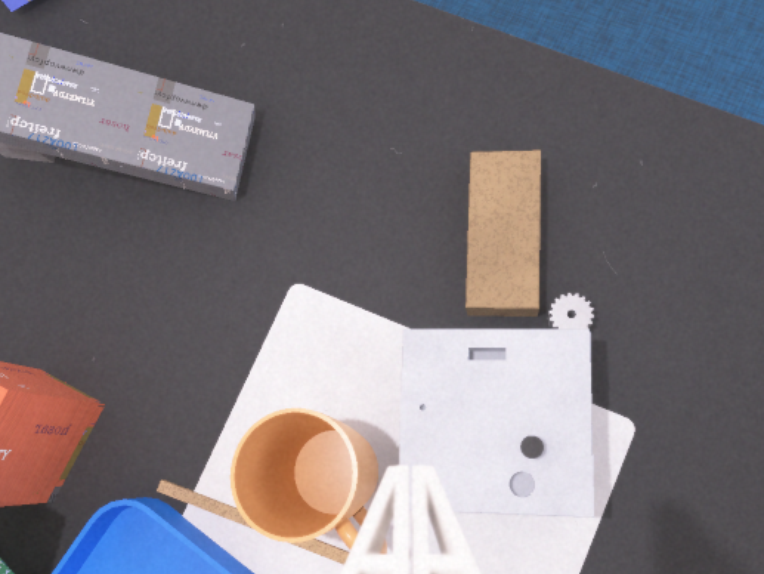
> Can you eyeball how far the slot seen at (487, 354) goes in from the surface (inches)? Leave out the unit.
0.5
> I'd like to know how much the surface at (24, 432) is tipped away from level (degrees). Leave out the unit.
90
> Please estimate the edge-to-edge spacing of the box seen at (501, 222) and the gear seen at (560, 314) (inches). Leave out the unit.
0.3
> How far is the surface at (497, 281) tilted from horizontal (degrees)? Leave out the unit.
0
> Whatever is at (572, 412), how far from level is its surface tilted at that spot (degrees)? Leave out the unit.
0
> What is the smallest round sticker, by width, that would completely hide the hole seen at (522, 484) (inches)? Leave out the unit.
0.6
